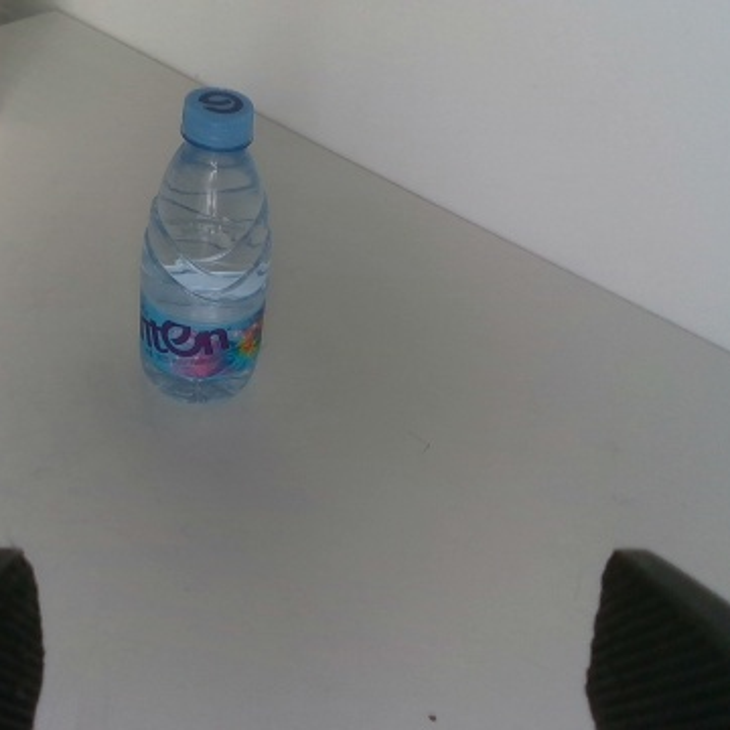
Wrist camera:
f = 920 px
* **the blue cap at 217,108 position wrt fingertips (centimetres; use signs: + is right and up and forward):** (-3.3, 3.6, 32.4)
